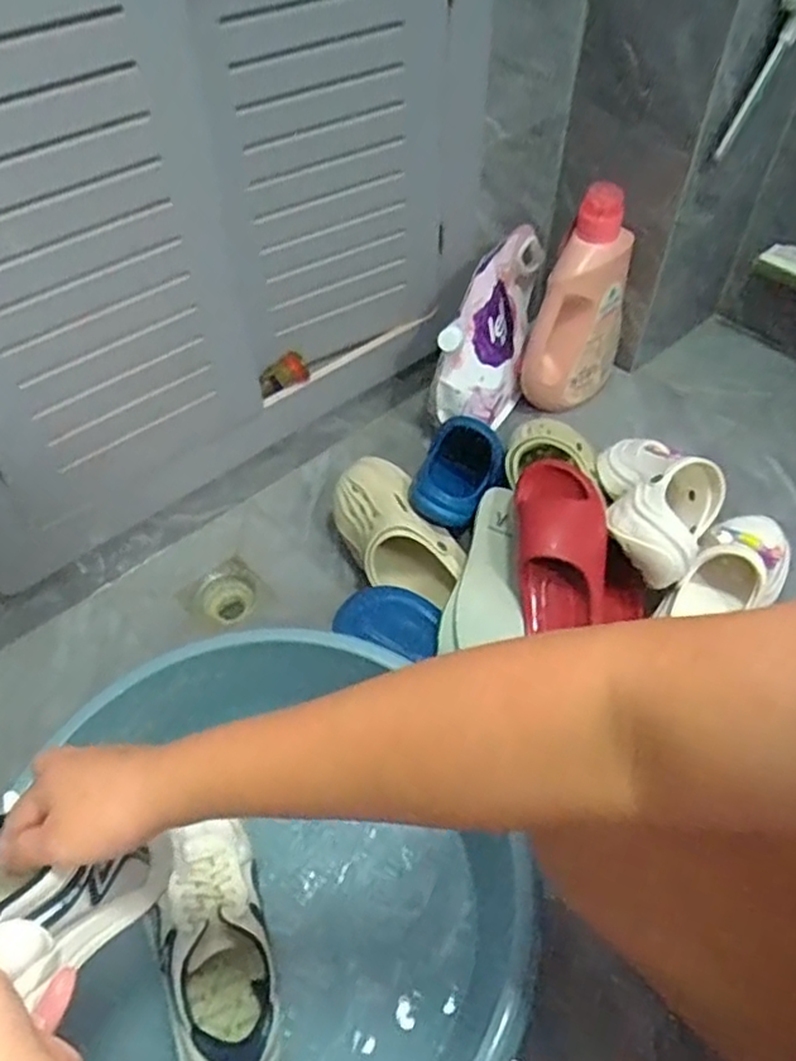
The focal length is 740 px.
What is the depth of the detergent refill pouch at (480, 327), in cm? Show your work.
Edges: (527, 223), (490, 427)
Real size ≈ 30.8 cm
Apparent size = sqrt((527 - 490)^2 + (427 - 223)^2) = 207 px
Distance from the camera = focal length * real size / apparent size = 740 * 30.8 / 207 = 110.1 cm
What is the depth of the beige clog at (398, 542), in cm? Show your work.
Edges: (346, 469), (445, 606)
Real size ≈ 21.4 cm
Apparent size = sqrt((445 - 346)^2 + (606 - 469)^2) = 169 px
Distance from the camera = focal length * real size / apparent size = 740 * 21.4 / 169 = 93.7 cm
